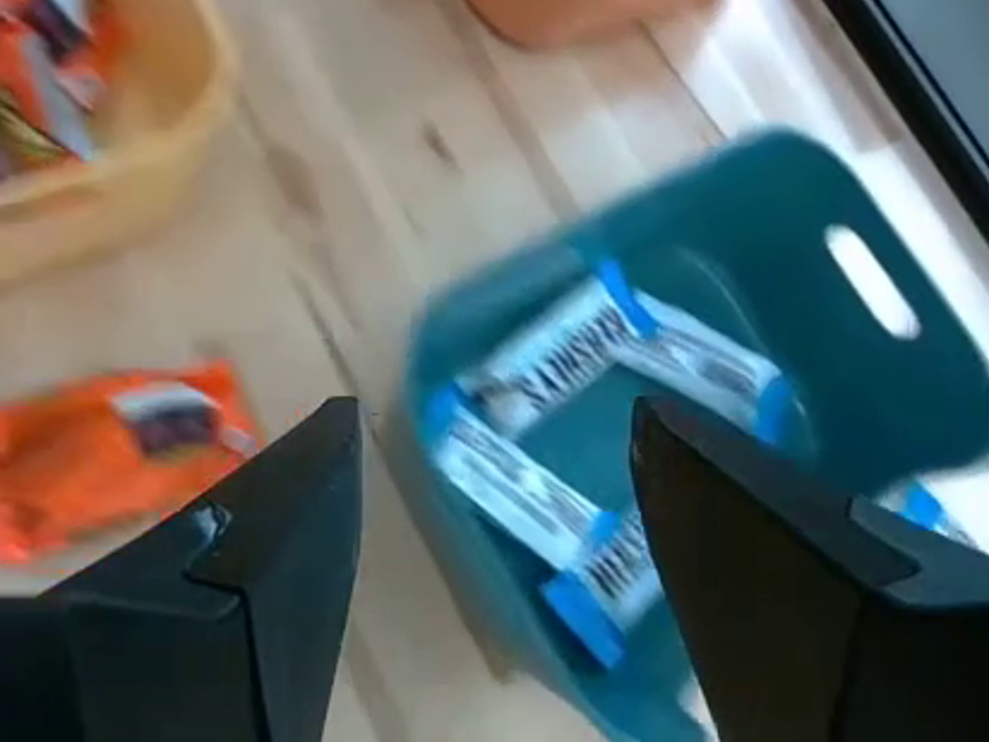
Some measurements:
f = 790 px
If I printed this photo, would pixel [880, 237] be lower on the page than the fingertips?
no

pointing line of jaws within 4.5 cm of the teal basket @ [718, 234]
no

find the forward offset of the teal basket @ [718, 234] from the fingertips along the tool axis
about 230 mm

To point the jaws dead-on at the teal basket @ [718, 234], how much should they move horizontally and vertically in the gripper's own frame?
107 mm to the right, 34 mm down

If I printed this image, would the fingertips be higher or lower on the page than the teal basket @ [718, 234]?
lower

